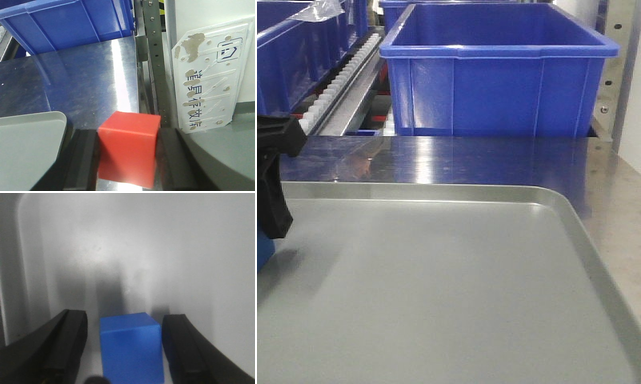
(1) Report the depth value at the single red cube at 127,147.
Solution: approximately 111 millimetres
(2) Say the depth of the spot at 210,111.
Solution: approximately 1051 millimetres
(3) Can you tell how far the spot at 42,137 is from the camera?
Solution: approximately 358 millimetres
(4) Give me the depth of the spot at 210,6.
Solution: approximately 698 millimetres
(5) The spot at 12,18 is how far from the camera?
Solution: approximately 481 millimetres
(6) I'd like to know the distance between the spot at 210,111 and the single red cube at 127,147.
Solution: approximately 1037 millimetres
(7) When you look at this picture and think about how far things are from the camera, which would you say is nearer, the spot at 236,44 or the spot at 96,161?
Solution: the spot at 96,161
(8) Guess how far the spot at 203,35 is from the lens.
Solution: approximately 746 millimetres
